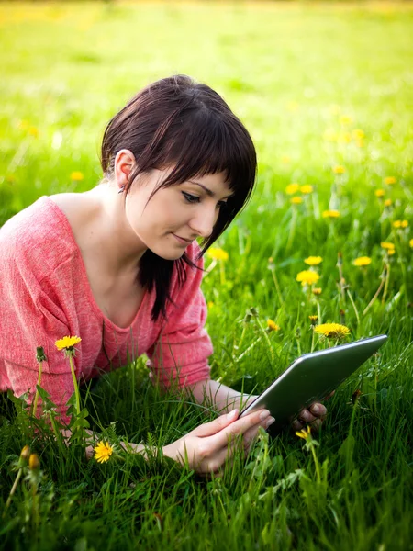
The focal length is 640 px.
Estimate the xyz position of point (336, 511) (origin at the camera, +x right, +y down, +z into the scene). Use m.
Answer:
(0.27, 0.50, 1.34)

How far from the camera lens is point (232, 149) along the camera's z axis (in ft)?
5.11

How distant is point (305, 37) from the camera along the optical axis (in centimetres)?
1102

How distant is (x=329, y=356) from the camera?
134 cm

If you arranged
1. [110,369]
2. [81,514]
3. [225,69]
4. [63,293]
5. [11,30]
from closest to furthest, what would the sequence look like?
[81,514], [63,293], [110,369], [225,69], [11,30]

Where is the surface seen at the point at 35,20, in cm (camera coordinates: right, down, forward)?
(-332, -494, 1235)

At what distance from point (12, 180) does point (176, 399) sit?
2.02 metres

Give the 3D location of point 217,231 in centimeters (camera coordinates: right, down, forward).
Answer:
(3, -12, 180)

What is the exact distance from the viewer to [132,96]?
1.76 m

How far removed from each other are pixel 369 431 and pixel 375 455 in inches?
4.1

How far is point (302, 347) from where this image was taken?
2.05m

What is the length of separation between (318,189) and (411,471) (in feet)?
7.11

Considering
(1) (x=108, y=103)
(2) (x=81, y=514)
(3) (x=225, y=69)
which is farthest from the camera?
(3) (x=225, y=69)

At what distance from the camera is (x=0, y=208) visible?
10.1ft

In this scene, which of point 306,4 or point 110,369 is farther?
point 306,4

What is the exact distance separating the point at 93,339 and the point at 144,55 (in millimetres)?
7767

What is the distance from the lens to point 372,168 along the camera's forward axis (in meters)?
3.79

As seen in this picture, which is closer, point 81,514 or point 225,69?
point 81,514

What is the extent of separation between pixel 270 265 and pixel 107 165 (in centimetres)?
76

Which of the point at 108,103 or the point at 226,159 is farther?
the point at 108,103

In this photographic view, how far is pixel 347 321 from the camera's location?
222cm

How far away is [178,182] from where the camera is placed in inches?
60.7

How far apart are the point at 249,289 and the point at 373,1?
16331mm
